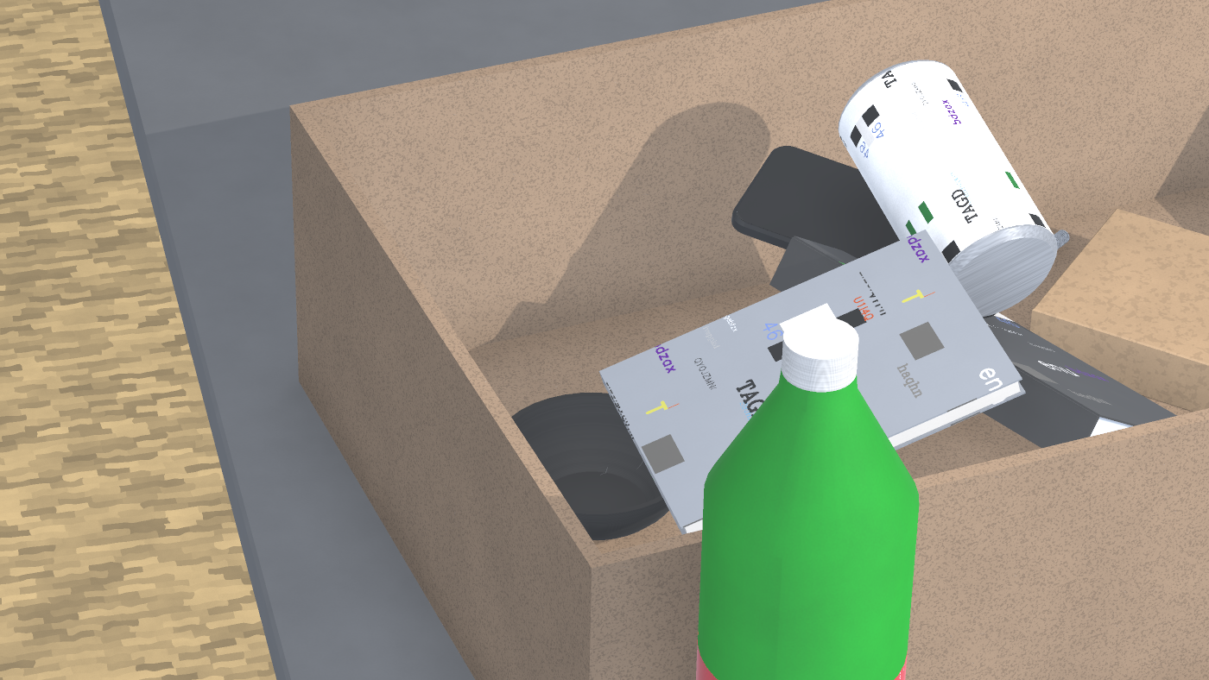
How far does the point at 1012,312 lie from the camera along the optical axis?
6.878 ft

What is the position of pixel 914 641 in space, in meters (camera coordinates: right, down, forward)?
(0.139, 0.135, 1.739)

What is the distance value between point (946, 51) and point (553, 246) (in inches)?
9.34

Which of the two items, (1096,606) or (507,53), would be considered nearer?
(1096,606)

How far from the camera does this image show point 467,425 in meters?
1.765

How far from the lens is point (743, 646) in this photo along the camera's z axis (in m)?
1.580

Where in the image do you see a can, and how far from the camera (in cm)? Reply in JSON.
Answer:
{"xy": [947, 180], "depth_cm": 188.8}

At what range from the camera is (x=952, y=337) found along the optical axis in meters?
1.821

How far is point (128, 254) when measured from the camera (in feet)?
12.111

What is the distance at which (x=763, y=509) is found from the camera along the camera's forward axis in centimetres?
154.7

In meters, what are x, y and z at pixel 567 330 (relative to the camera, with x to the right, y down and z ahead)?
(-0.020, -0.005, 2.075)

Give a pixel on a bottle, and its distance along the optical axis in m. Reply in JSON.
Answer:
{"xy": [808, 530], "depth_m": 1.542}

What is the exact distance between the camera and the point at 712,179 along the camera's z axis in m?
2.062

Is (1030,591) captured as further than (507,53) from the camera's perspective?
No

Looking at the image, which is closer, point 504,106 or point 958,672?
point 958,672

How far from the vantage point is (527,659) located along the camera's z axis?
69.05 inches

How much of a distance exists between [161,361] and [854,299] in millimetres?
1773

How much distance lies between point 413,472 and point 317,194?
0.157 metres

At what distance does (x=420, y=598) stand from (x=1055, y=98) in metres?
0.485
